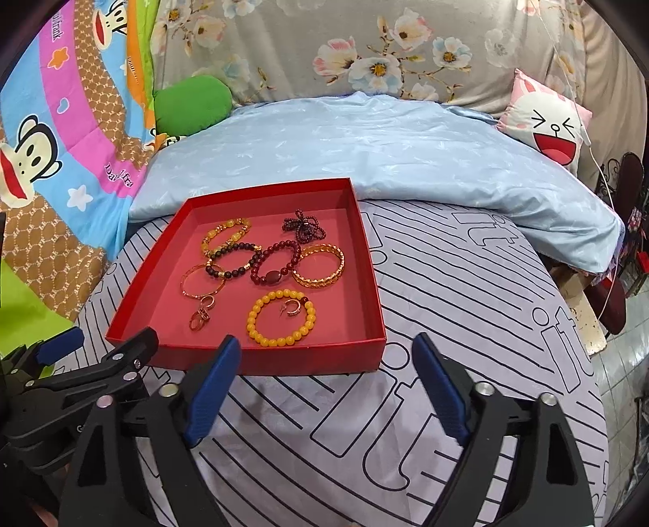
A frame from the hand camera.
1. Camera-to-point at (245,201) range?
A) 0.183 meters
B) 0.600 meters
C) 0.331 meters
C
2. How far is the point at (525,191) from me, looking through this camera?
A) 0.320 meters
B) 0.527 meters
A
3. If I'm looking through this camera, how far away is the point at (142,125)?
A) 0.246 meters
B) 0.510 meters
C) 1.061 meters
B
4. What's the range from the camera to the point at (211,191)?
A) 0.348 meters
B) 0.216 meters
A
5. So how far away from us is the point at (495,373) in this picture?
A) 0.165 meters
B) 0.090 meters
A
6. How far is it from the point at (245,201) over to the point at (253,86)?
A) 0.408 meters
B) 0.859 meters
B
